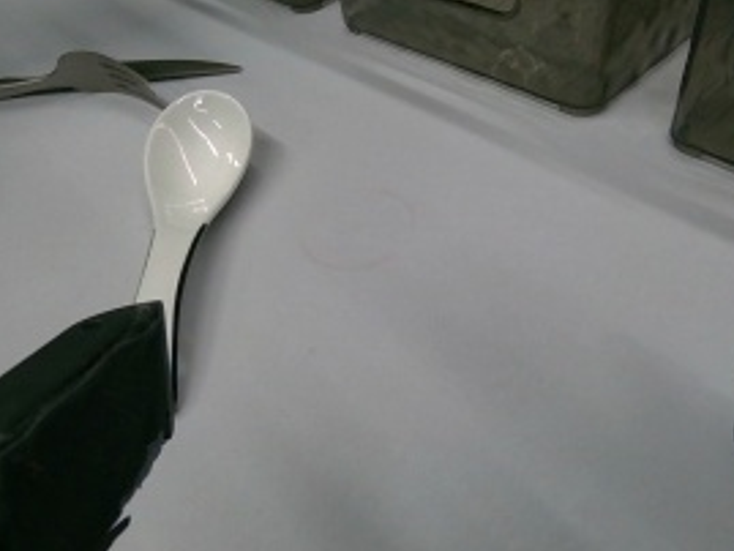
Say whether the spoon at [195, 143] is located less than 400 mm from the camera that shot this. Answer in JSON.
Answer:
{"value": true}
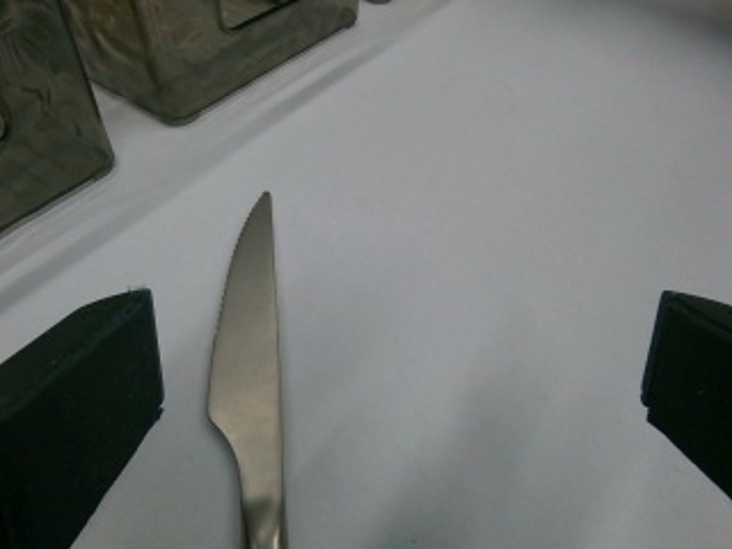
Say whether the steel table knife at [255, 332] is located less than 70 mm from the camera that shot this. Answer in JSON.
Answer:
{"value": false}
